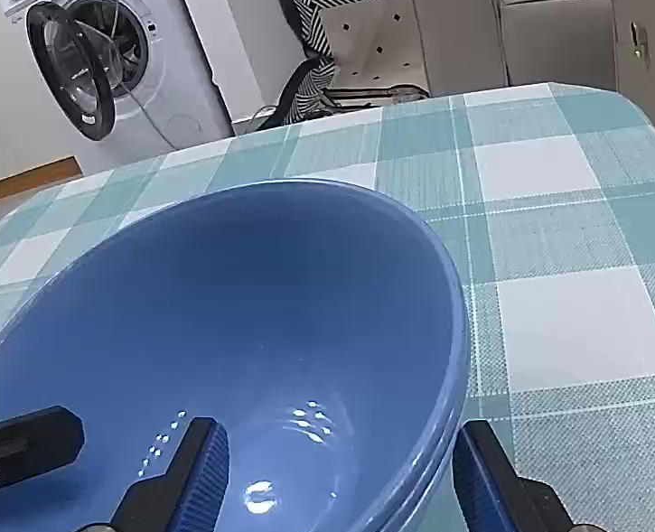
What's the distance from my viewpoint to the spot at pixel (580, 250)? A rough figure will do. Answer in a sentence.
Looking through the camera, the spot at pixel (580, 250) is about 28 cm away.
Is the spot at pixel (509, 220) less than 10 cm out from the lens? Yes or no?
no
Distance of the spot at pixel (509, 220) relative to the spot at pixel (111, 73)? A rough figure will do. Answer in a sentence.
The segment joining the spot at pixel (111, 73) and the spot at pixel (509, 220) has a length of 144 cm.
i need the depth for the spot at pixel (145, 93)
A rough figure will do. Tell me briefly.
The spot at pixel (145, 93) sits 162 cm from the camera.
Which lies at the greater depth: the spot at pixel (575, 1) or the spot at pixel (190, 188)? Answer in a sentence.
Out of the spot at pixel (575, 1) and the spot at pixel (190, 188), the one further from the camera is the spot at pixel (575, 1).
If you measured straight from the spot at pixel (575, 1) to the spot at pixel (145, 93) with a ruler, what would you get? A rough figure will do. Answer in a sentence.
From the spot at pixel (575, 1) to the spot at pixel (145, 93) it is 125 cm.
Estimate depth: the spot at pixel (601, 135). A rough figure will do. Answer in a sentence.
The spot at pixel (601, 135) appears at a camera distance of 36 cm.
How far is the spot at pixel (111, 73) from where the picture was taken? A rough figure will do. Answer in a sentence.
From the lens, the spot at pixel (111, 73) is about 144 cm away.
